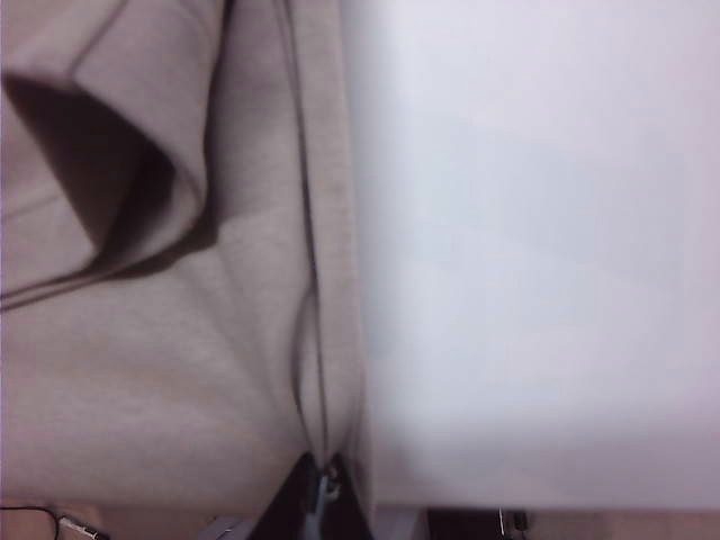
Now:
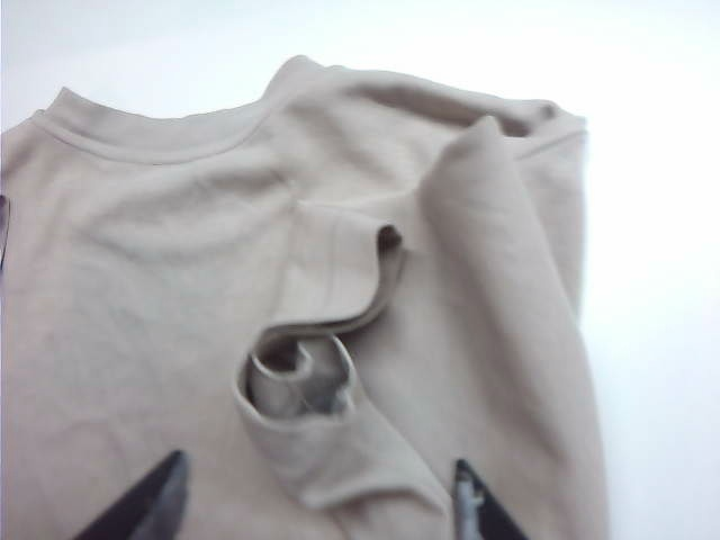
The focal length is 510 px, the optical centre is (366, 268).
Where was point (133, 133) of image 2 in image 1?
out of view
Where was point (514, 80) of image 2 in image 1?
out of view
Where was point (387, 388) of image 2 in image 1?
out of view
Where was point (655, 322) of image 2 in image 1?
out of view
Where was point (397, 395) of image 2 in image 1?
out of view
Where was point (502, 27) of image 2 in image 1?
out of view
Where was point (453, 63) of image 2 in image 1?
out of view
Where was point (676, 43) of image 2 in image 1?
out of view
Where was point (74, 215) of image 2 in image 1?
out of view
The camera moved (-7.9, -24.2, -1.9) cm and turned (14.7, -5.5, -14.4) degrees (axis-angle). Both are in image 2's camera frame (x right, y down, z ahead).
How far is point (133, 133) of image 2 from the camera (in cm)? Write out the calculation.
Match in image 1: out of view, so can't triangulate
Depth ≈ 29.2 cm
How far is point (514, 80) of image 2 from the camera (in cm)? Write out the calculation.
Match in image 1: out of view, so can't triangulate
Depth ≈ 21.2 cm
